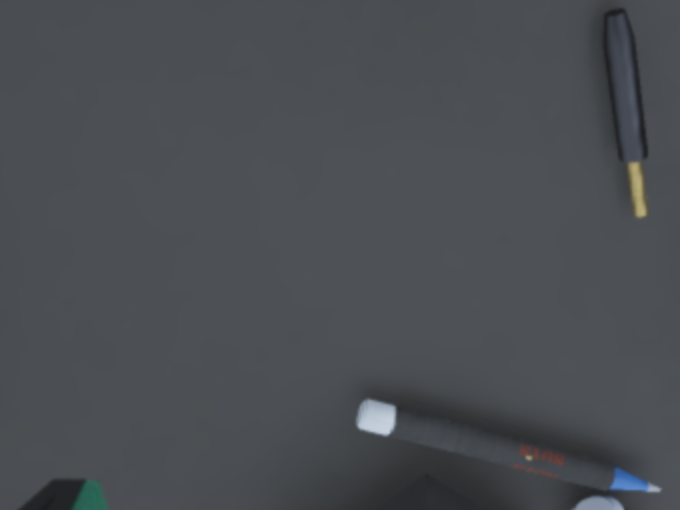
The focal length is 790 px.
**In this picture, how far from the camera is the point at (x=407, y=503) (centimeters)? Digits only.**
26.9

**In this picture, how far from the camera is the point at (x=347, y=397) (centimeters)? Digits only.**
25.4

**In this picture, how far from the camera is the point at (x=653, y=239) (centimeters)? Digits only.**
21.7

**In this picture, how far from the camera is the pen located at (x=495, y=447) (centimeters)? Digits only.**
25.1

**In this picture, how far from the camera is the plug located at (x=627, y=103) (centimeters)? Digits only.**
18.9

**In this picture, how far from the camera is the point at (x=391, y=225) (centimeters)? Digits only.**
22.0

